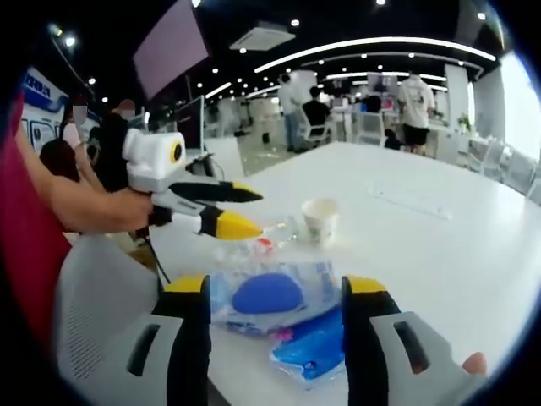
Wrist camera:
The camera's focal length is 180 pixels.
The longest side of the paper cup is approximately 3.6 in.
